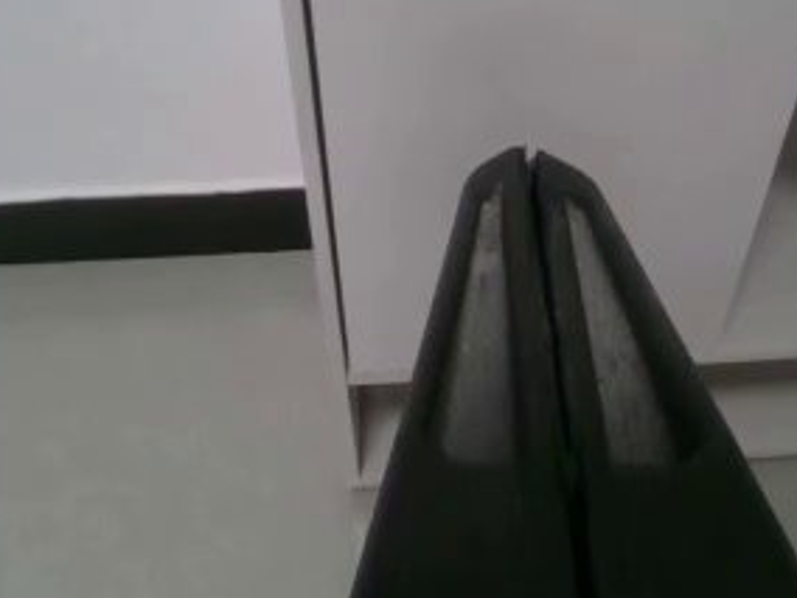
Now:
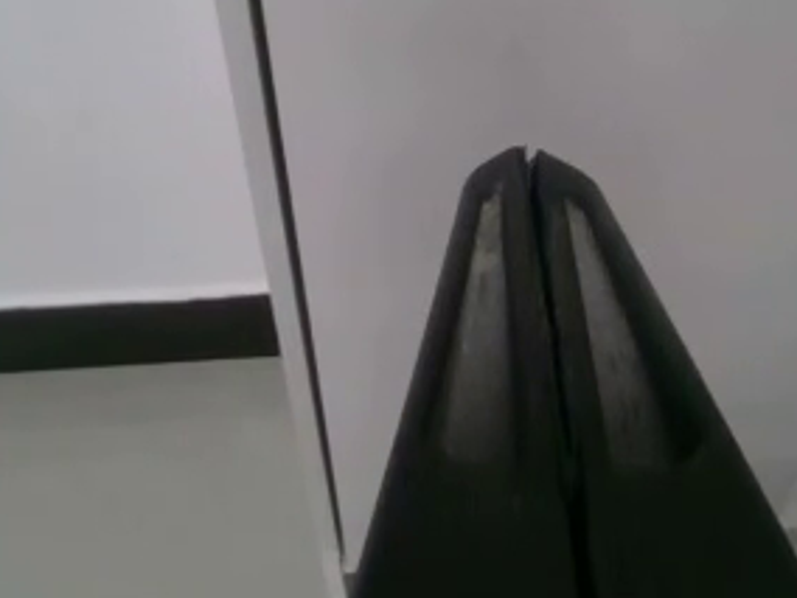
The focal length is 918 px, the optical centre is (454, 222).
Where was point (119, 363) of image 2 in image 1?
[150, 252]
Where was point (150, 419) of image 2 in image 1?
[178, 299]
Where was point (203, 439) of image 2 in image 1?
[226, 315]
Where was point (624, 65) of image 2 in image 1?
out of view
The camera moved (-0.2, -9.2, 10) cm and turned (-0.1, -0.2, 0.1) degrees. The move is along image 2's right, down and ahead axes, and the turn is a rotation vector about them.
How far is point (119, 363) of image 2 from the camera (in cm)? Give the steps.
In image 1: (150, 252)
Lens distortion: small
With the camera's turn undone = (150, 252) rotated by (0.1, 0.2, -0.1) degrees = (154, 251)
Disparity in y = 251 - 363 = -112 px
Pixels from centre = 251 - 222 = 29 px
Depth = (focal length * move down - pixels from centre * move ahead) / disparity = (918 * (-9.2) - 29 * 10) / (-112) = (-8445.6 - 290) / (-112) = -8735.6 / (-112) = 78.0 cm
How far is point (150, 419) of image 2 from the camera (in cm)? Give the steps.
In image 1: (178, 299)
Lens distortion: small
With the camera's turn undone = (178, 299) rotated by (0.1, 0.2, -0.1) degrees = (182, 298)
Disparity in y = 298 - 419 = -121 px
Pixels from centre = 298 - 222 = 76 px
Depth = (focal length * move down - pixels from centre * move ahead) / disparity = (918 * (-9.2) - 76 * 10) / (-121) = (-8445.6 - 760) / (-121) = -9205.6 / (-121) = 76.1 cm
